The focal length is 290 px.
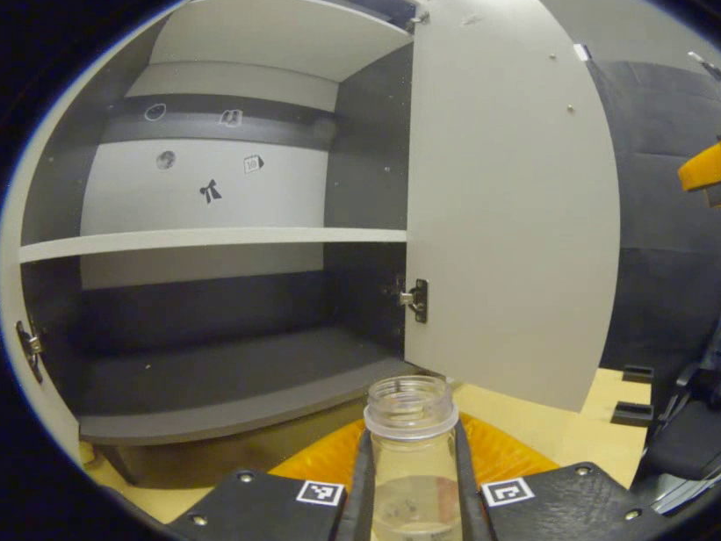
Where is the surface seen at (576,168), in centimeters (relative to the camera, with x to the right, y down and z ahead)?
(20.5, -11.8, 19.7)

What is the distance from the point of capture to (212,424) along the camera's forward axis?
0.244m

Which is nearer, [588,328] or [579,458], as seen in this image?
[588,328]

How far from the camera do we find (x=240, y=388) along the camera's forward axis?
33.0 centimetres

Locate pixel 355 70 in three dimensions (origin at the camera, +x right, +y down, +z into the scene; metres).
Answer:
(-0.039, -0.540, 0.511)

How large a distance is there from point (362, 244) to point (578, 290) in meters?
0.350

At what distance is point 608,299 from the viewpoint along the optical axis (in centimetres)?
18.6

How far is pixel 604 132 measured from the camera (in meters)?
0.161

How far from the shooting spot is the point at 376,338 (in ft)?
1.562

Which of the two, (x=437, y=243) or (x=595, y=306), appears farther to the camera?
(x=437, y=243)

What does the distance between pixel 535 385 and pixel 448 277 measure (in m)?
0.185

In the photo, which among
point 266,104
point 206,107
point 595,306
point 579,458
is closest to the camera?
point 595,306

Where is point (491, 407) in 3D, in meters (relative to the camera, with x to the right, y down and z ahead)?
(0.250, 0.312, 0.453)

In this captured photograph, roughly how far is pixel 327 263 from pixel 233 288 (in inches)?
8.02

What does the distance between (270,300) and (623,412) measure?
2.449 ft

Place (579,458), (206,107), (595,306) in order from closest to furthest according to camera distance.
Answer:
1. (595,306)
2. (579,458)
3. (206,107)

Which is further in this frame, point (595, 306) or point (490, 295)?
point (490, 295)

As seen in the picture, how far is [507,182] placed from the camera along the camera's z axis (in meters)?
0.263

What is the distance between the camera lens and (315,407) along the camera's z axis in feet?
1.005

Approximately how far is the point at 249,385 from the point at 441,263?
0.321 m

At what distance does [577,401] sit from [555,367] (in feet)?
0.202

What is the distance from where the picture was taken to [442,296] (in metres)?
0.345

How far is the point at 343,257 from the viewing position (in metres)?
0.536
